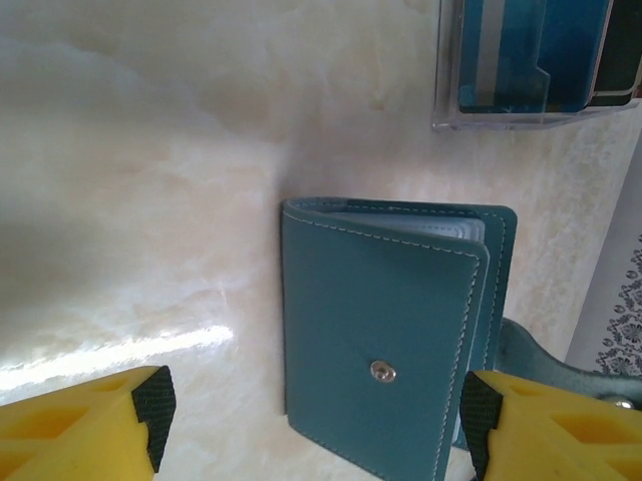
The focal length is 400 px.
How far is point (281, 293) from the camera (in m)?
0.160
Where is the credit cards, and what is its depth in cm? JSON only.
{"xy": [532, 49], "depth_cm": 17.3}
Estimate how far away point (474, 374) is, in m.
0.087
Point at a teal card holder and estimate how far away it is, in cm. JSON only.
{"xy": [381, 331], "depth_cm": 13.0}
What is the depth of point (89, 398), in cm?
7.3
